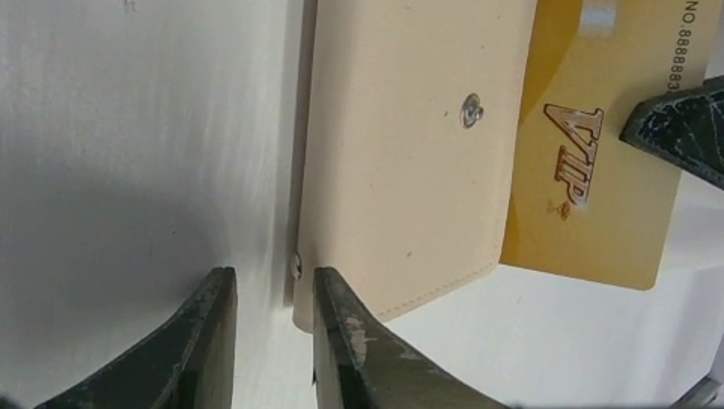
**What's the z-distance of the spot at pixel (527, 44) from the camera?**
Around 18.4 cm

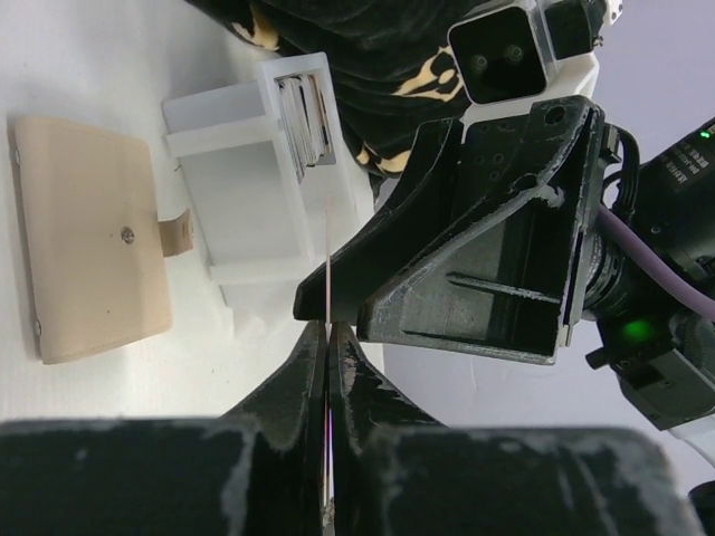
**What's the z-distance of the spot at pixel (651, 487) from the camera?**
Around 3.1 cm

